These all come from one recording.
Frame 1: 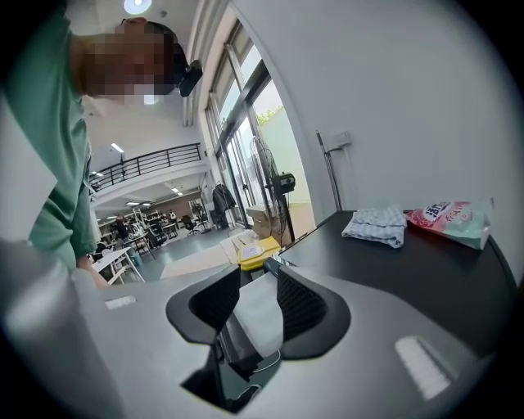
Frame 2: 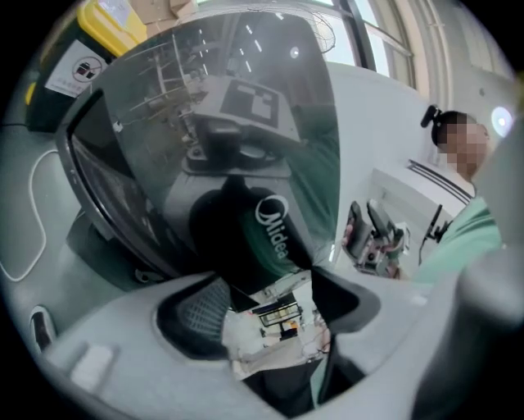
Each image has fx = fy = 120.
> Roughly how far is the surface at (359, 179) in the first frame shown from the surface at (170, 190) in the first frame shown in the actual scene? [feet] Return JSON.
{"answer_ft": 20.7}
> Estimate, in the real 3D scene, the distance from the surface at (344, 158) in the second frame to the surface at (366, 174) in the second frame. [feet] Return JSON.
{"answer_ft": 1.6}
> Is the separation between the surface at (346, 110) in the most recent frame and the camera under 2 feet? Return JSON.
{"answer": false}
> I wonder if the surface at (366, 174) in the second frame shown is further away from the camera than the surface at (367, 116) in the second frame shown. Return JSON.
{"answer": true}
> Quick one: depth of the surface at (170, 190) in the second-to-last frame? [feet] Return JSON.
{"answer_ft": 16.0}
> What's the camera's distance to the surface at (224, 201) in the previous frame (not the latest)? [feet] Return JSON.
{"answer_ft": 10.4}
